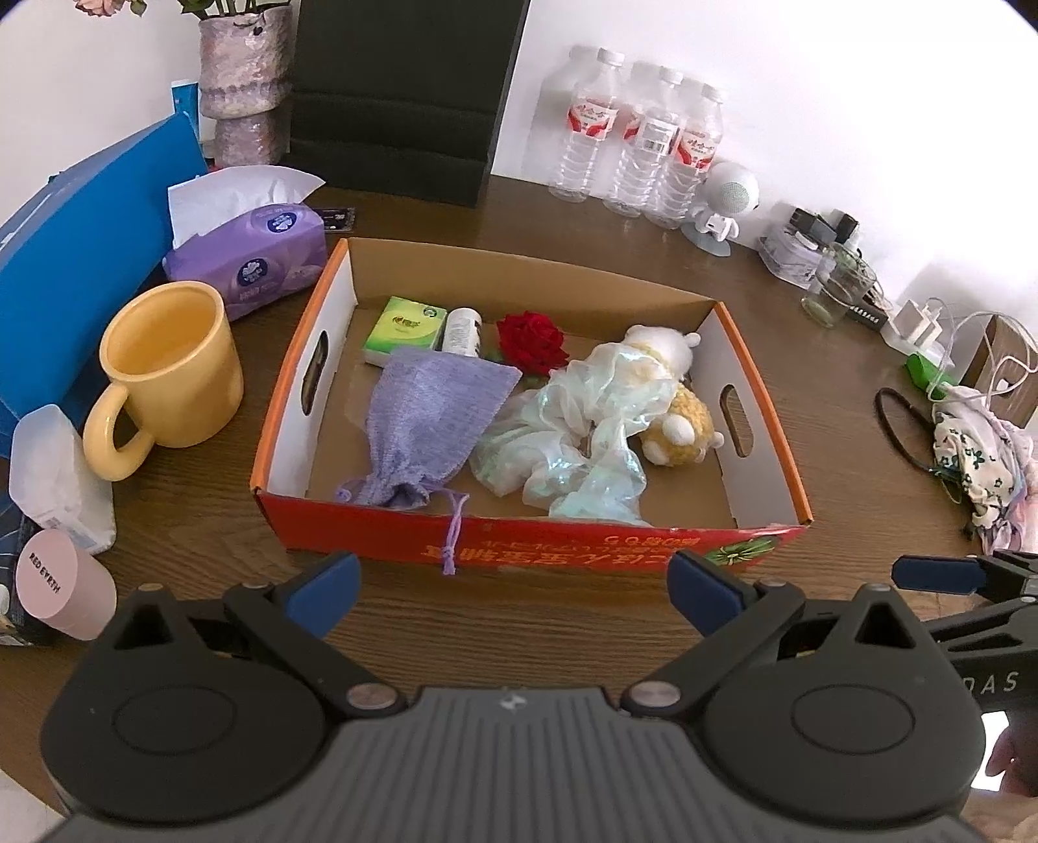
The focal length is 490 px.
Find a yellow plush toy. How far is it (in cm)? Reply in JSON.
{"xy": [682, 434], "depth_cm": 32.0}
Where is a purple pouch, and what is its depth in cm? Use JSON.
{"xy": [272, 249], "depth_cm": 33.5}
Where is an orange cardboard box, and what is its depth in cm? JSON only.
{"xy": [730, 508], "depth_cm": 35.4}
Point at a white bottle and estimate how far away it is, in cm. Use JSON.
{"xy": [596, 94], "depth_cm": 48.5}
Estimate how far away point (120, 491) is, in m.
0.253
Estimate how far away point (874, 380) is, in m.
0.548
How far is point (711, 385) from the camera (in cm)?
39.9
